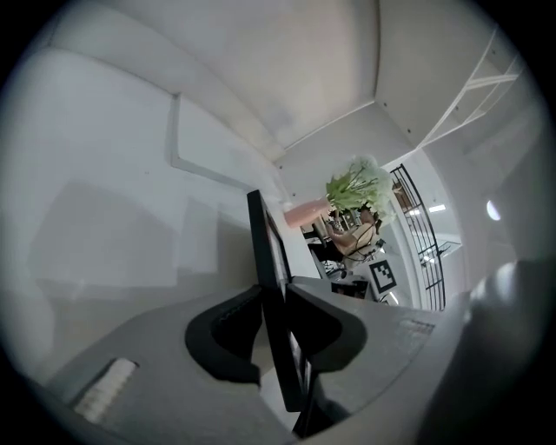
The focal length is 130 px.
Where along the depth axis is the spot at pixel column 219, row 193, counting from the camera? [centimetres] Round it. About 18cm.
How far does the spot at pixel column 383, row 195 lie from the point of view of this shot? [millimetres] About 252mm.
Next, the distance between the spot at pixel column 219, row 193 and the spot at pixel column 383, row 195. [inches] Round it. About 13in.
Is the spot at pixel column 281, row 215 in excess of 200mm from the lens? Yep.
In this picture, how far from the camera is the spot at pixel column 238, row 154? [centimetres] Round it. About 27cm.
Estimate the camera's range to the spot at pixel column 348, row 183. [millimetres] About 287mm.
